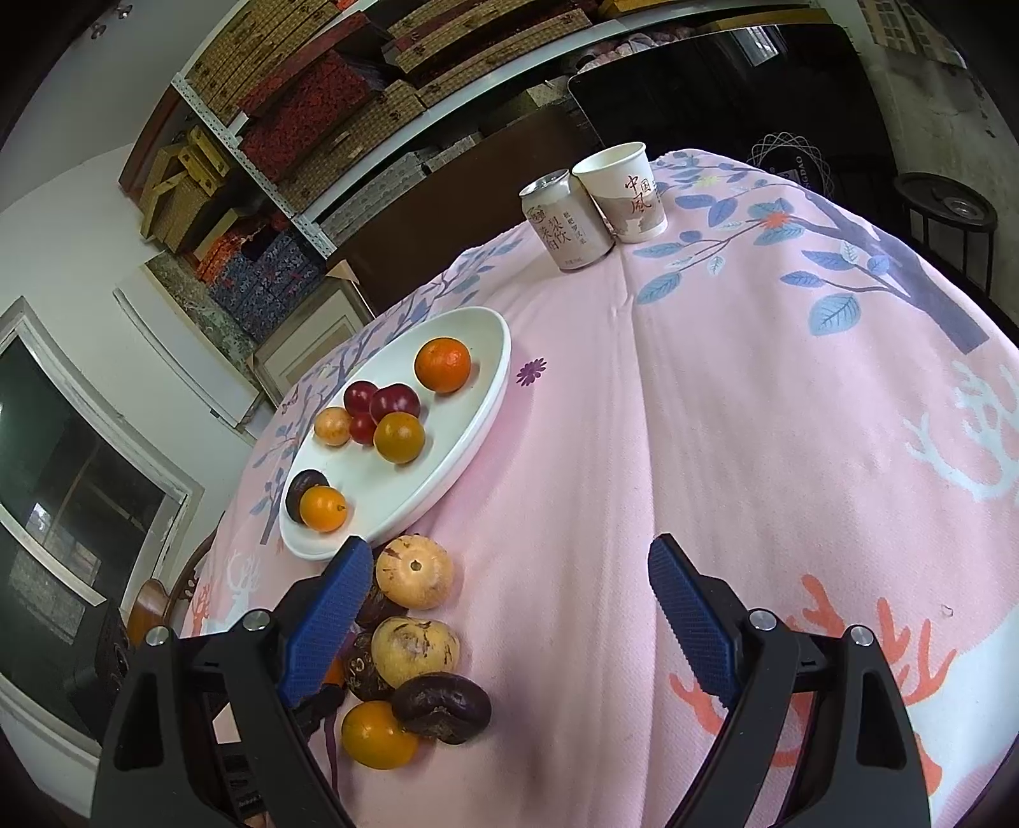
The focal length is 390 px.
What would you say the width of the small orange at (444, 360) is? No need to be exact. Use a full sentence. -> A grasp on the small orange at (444, 360) requires a jaw opening of about 44 mm.
The small orange at (444, 360) — depth? No need to be exact. Use a full sentence. -> Relative to the camera, the small orange at (444, 360) sits at a depth of 293 mm.
Find the real distance, not the image one, between the small orange at (444, 360) and the pink cloth at (762, 383). No need to be exact. Use a full sentence. -> The distance separating the small orange at (444, 360) and the pink cloth at (762, 383) is roughly 219 mm.
